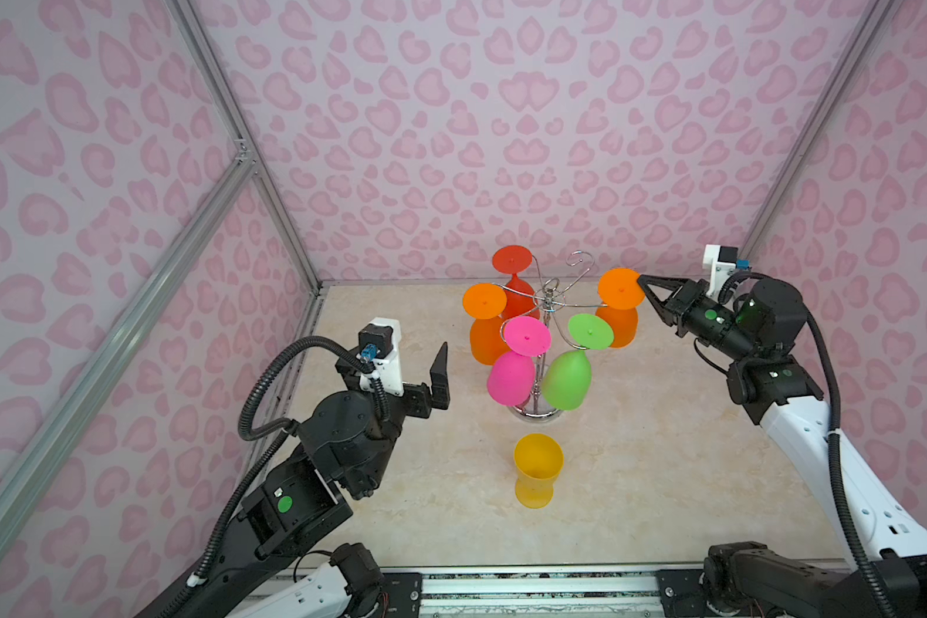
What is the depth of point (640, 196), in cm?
106.7
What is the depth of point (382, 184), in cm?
103.4
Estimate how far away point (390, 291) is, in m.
1.216
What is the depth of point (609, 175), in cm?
102.6
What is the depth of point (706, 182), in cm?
103.9
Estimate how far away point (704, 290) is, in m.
0.626
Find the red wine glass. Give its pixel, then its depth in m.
(513, 260), 0.815 m
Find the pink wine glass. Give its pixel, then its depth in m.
(511, 379), 0.767 m
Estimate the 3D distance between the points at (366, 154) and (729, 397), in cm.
86.0
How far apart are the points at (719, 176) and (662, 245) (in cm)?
21.7
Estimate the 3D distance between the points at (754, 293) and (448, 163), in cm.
70.7
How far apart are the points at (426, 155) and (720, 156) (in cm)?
66.0
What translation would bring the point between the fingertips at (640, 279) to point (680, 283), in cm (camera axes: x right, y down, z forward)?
4.6, 1.0, -4.7
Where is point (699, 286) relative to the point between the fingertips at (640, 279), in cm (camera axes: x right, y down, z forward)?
5.6, 1.9, -8.9
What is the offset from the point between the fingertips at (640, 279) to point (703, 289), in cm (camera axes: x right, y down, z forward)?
5.9, 2.3, -9.2
